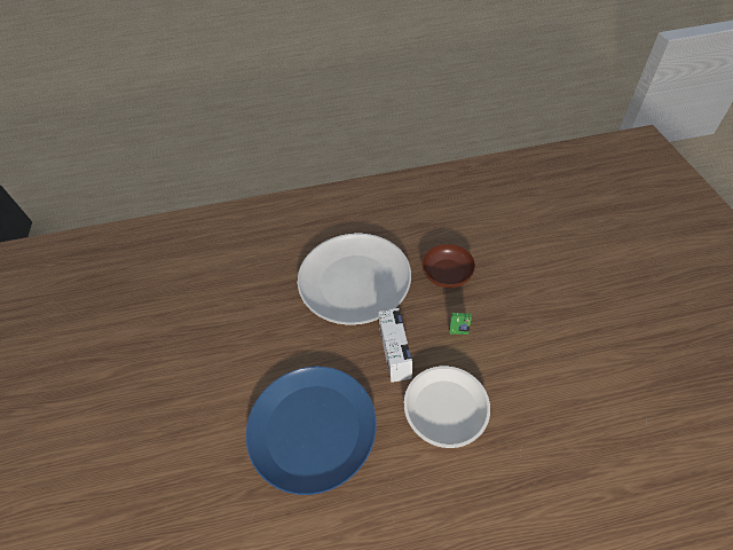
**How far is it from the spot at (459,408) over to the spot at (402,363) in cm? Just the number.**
11

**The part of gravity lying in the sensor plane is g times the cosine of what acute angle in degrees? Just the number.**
52

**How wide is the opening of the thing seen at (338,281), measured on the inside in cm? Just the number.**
20

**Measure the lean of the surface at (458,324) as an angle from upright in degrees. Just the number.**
0

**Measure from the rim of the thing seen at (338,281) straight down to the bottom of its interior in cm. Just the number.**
2

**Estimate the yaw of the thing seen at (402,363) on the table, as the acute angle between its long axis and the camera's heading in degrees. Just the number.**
5

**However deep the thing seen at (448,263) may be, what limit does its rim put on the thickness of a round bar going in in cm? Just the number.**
9

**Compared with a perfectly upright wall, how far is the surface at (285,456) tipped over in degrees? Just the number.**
90

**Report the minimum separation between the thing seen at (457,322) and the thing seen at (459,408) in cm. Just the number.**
7

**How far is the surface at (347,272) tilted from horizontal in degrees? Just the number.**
0

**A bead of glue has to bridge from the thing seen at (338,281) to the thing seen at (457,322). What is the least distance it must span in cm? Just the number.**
9

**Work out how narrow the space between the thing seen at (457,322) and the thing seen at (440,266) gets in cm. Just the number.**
7

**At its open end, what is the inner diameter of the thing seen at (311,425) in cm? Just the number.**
19

